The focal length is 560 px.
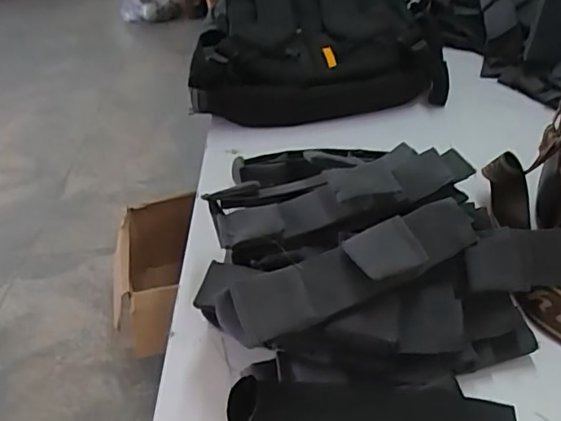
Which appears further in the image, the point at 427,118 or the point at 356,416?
the point at 427,118

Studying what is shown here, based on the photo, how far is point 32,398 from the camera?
1485 millimetres

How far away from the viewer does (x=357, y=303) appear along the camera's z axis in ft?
1.297

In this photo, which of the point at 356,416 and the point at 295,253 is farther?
the point at 295,253

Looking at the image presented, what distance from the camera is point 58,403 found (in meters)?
1.465

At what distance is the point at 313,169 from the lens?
522 millimetres

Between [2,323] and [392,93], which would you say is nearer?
[392,93]

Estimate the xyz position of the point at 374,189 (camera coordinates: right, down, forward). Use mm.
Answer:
(73, -16, 434)

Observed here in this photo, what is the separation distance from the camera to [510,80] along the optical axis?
78.4 cm

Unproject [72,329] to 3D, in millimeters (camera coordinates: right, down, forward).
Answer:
(-644, 370, 1754)

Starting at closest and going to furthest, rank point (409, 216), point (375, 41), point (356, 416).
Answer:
1. point (356, 416)
2. point (409, 216)
3. point (375, 41)

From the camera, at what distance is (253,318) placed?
377mm

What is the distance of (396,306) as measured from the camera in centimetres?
41.1

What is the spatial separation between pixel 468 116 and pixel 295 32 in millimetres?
281

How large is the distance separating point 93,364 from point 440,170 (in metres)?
1.365

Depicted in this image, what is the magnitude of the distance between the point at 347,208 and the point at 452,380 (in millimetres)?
149

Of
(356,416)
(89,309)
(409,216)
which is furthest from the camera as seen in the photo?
(89,309)

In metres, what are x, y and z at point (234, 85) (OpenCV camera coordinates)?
(-0.061, -0.167, 0.774)

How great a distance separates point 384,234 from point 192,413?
199 mm

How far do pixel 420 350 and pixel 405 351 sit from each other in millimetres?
10

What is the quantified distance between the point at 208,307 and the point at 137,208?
151.1 cm

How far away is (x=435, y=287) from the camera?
42.2 centimetres

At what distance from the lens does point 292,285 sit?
39.0cm
